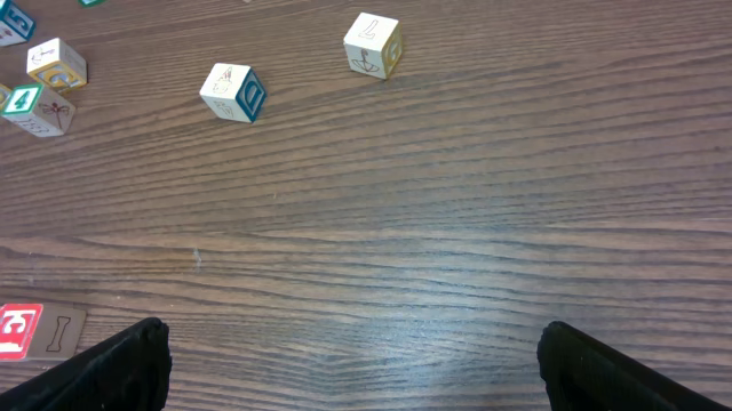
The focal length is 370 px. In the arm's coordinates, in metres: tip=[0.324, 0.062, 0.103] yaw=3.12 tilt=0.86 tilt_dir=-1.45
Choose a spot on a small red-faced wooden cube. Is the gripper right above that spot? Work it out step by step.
Small red-faced wooden cube: pixel (39, 325)
Going straight down, the gripper lands at: (397, 354)
Offset right in the picture ≈ -0.203 m
Offset up in the picture ≈ 0.015 m
Picture right, in the arm's axes = (cos(yaw), sin(yaw)) = (cos(3.12), sin(3.12)) = (-1.000, 0.022)
Picture up, in the arm's axes = (-sin(yaw), cos(yaw)) = (-0.022, -1.000)
Move = offset right × picture right + offset up × picture up = -0.203 × (-1.000, 0.022) + 0.015 × (-0.022, -1.000) = (0.203, -0.019) m
Target = tip + move = (0.324, 0.062) + (0.203, -0.019) = (0.527, 0.043) m
Distance to move = √(0.203² + (-0.019)²) = 0.204 m
Lined up (within 0.02 m)? 0.204 ≥ 0.02, so no
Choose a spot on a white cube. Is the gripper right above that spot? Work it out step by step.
White cube: pixel (372, 41)
Going straight down, the gripper lands at: (397, 354)
Offset right in the picture ≈ -0.008 m
Offset up in the picture ≈ 0.198 m
Picture right, in the arm's axes = (cos(yaw), sin(yaw)) = (cos(3.12), sin(3.12)) = (-1.000, 0.022)
Picture up, in the arm's axes = (-sin(yaw), cos(yaw)) = (-0.022, -1.000)
Move = offset right × picture right + offset up × picture up = -0.008 × (-1.000, 0.022) + 0.198 × (-0.022, -1.000) = (0.004, -0.198) m
Target = tip + move = (0.324, 0.062) + (0.004, -0.198) = (0.328, -0.136) m
Distance to move = √(0.004² + (-0.198)²) = 0.198 m
Lined up (within 0.02 m)? 0.198 ≥ 0.02, so no
